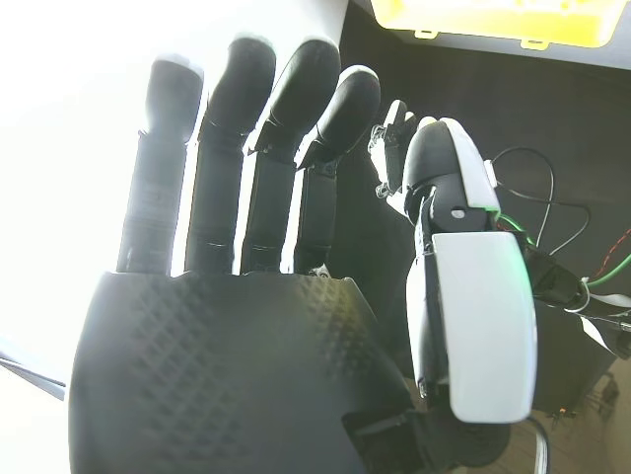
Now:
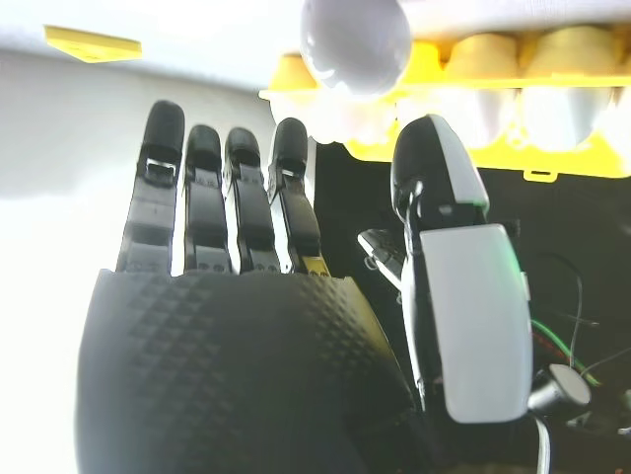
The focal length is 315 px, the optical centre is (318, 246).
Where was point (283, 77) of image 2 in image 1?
out of view
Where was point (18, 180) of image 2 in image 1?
out of view
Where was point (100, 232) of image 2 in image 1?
[159, 46]
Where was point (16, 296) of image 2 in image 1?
[85, 77]
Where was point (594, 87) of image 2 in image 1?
out of view
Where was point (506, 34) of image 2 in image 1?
out of view
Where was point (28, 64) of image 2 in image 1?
out of view
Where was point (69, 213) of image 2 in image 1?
[138, 18]
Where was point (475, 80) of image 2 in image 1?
out of view
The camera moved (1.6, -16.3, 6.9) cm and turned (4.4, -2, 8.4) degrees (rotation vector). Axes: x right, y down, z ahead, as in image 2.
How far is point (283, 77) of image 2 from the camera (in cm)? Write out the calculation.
Match in image 1: out of view, so can't triangulate
Depth ≈ 23.5 cm
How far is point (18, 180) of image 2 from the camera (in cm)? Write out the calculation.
Match in image 1: out of view, so can't triangulate
Depth ≈ 25.6 cm
